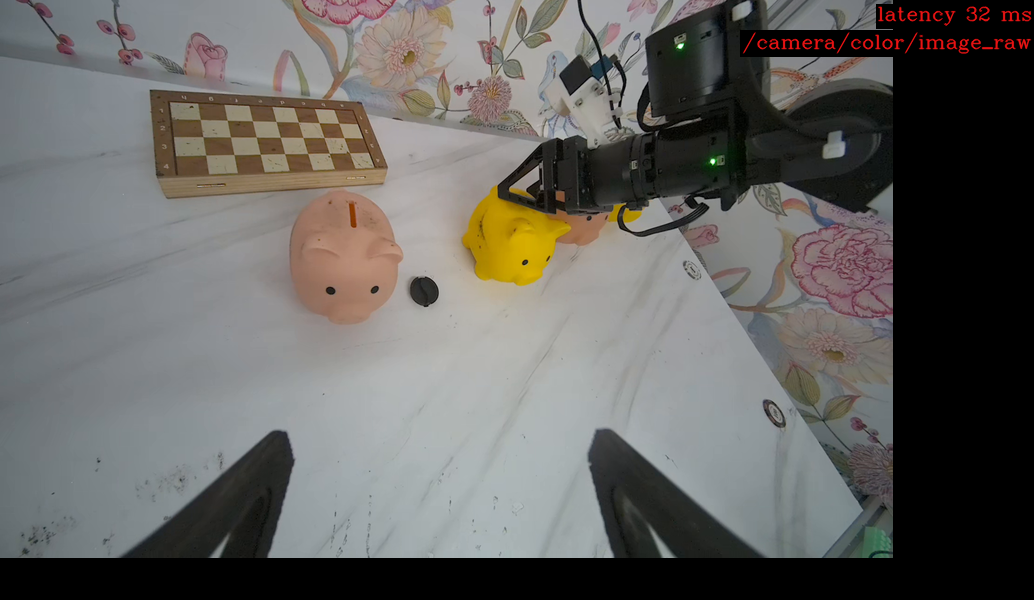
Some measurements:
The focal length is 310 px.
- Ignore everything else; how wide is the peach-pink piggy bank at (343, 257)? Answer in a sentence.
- To grasp the peach-pink piggy bank at (343, 257), the gripper must open about 9.8 centimetres.
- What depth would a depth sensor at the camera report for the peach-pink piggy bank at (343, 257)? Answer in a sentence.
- Relative to the camera, the peach-pink piggy bank at (343, 257) sits at a depth of 25.1 centimetres.
